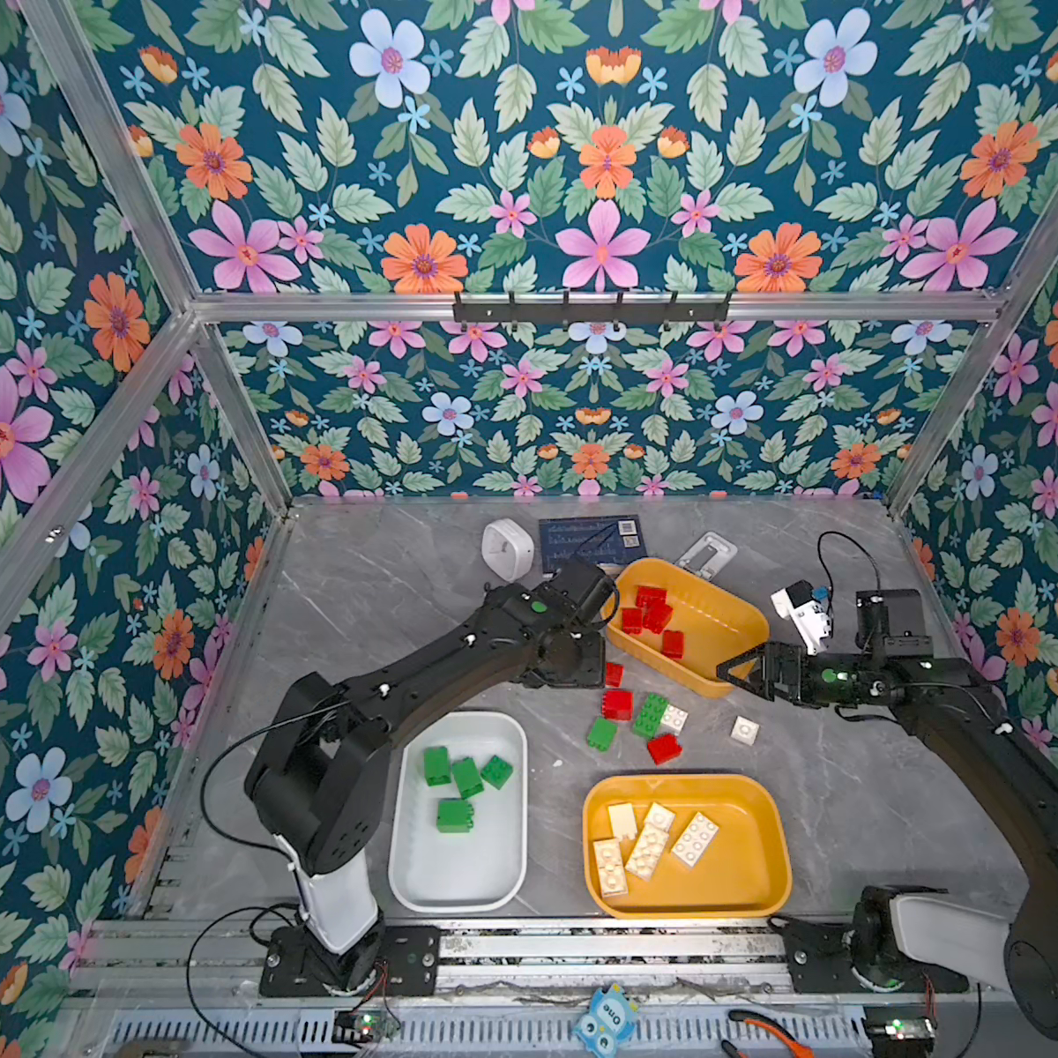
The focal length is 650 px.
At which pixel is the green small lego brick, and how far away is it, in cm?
(601, 733), 92.8 cm
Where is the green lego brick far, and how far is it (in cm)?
(497, 771), 87.8 cm
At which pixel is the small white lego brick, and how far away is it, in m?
(624, 822), 0.840 m
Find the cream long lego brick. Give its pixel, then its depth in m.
(610, 861), 0.813 m
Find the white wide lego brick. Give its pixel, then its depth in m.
(698, 835), 0.822 m
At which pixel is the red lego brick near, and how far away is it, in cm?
(664, 748), 91.1 cm
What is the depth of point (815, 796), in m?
0.88
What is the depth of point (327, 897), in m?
0.56
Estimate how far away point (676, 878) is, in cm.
80.4
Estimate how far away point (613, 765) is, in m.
0.90
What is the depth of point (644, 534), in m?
1.17
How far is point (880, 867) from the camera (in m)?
0.82
